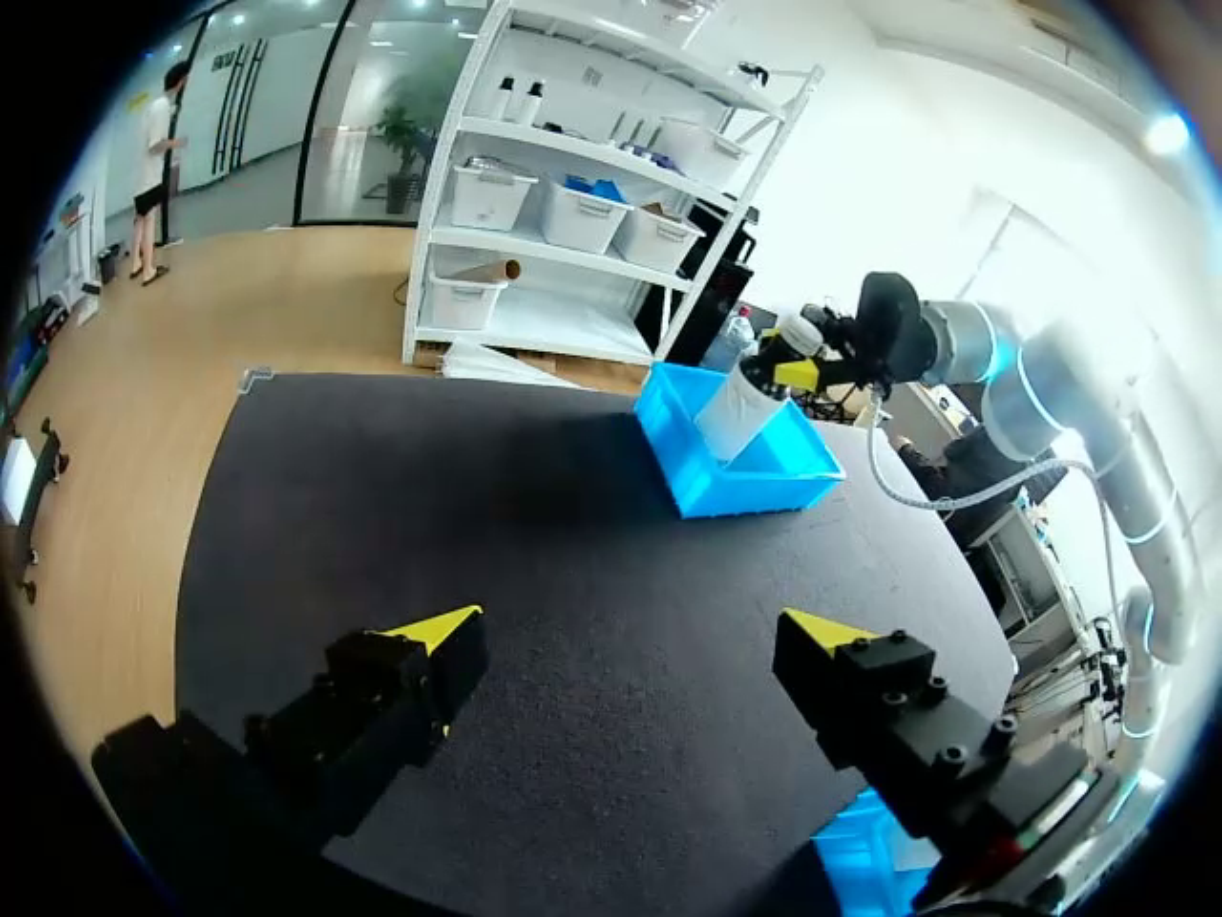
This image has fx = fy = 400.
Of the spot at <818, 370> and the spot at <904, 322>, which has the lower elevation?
spot at <818, 370>

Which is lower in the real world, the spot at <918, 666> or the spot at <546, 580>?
spot at <546, 580>

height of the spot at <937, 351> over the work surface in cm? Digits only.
27

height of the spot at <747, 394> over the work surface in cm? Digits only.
12

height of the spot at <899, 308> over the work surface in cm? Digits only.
28

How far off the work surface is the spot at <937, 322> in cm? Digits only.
29

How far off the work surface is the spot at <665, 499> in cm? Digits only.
0

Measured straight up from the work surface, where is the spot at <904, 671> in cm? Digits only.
23

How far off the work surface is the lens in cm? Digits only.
27

